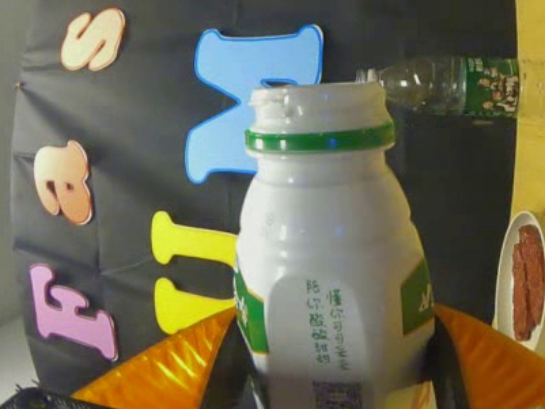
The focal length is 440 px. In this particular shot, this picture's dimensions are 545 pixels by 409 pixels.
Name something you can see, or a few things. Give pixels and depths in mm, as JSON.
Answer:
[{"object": "white juice bottle", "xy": [330, 280], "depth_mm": 99}]

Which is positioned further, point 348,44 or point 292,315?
point 348,44

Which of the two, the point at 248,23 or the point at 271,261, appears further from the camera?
the point at 248,23

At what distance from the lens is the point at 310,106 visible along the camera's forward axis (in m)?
0.095

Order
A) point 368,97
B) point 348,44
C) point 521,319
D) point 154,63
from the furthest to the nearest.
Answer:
1. point 154,63
2. point 348,44
3. point 521,319
4. point 368,97

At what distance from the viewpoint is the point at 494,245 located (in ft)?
2.254

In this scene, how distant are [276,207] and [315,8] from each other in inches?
31.43

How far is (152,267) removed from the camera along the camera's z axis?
97.4 centimetres

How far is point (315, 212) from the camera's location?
99mm

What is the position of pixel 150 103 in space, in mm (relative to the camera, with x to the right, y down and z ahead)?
(-275, -243, 938)

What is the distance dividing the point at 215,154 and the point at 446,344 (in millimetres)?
806

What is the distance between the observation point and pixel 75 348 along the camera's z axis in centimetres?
110.4

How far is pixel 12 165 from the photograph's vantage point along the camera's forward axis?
3.825 feet

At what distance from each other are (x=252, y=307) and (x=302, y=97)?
6.0cm

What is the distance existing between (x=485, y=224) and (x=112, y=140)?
81.7 centimetres

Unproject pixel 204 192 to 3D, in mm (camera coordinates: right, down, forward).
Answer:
(-139, -26, 904)

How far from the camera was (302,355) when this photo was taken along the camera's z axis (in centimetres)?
10.7

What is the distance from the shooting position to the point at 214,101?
2.875ft
